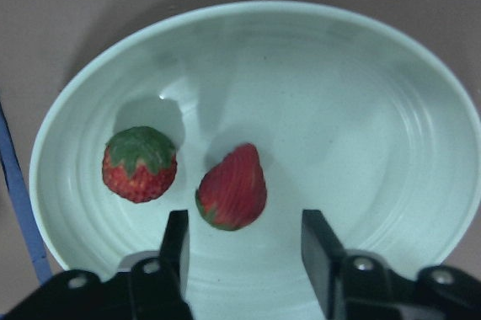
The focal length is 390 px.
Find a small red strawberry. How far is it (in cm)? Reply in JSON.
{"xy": [139, 160], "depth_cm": 15.3}
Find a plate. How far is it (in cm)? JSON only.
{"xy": [361, 126], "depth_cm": 17.2}
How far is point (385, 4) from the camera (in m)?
0.15
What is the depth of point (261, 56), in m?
0.15
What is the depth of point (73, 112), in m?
0.15
